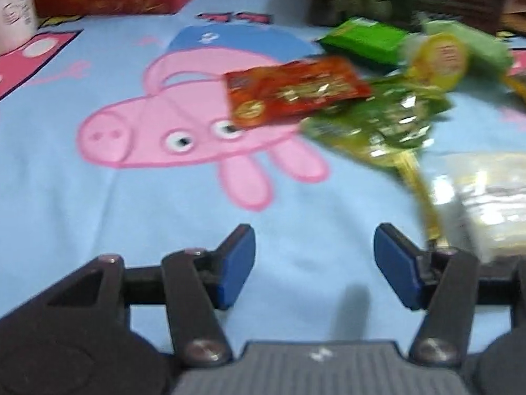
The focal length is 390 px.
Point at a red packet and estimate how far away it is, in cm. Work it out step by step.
Position in the image: (293, 90)
Edge pixels: (228, 103), (361, 77)
Size in the image = √((361 − 228)² + (103 − 77)²) = 136 px
Physical size ≈ 9.2 cm
Distance from the camera = focal length × physical size ÷ size in the image = 390 × 9.2 ÷ 136 = 26.4 cm
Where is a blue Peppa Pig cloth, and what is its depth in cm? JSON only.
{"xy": [49, 191], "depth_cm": 18.2}
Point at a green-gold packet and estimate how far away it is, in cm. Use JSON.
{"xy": [380, 122], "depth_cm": 24.0}
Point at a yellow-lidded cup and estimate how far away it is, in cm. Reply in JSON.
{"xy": [440, 59], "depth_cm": 27.7}
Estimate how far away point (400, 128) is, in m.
0.238
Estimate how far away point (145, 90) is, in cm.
26.2
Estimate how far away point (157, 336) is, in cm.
13.1
